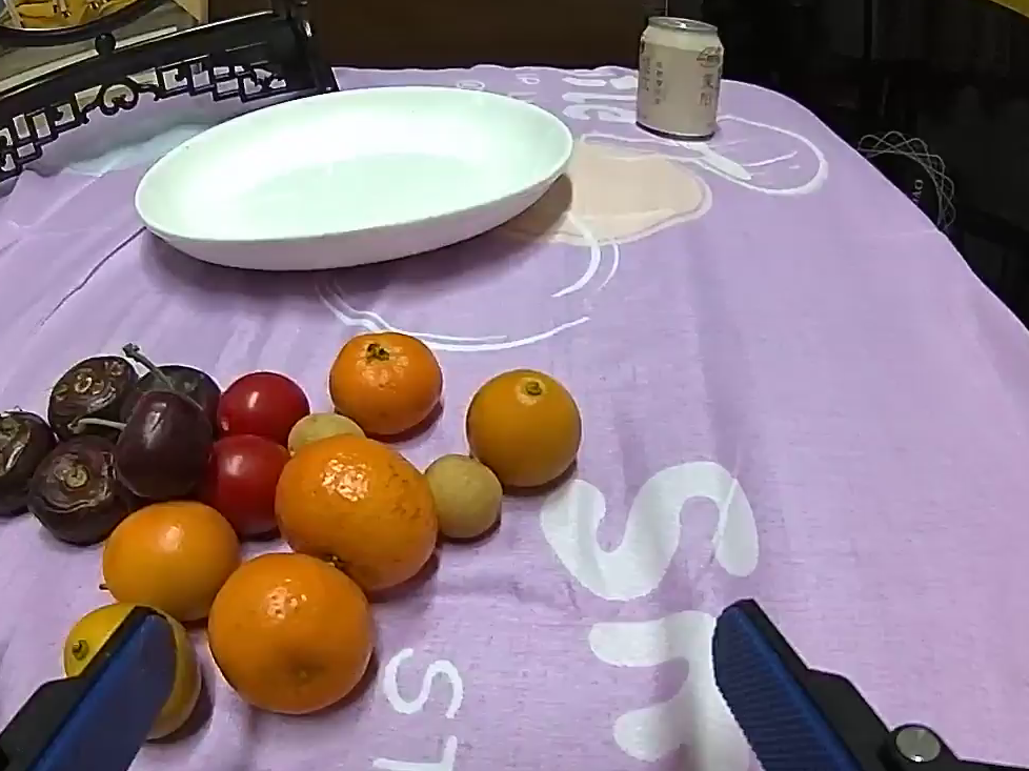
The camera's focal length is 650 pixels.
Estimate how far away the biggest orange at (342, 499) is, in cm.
17.0
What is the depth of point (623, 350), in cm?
25.1
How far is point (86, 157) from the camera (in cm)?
49.8
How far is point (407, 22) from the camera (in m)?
1.03
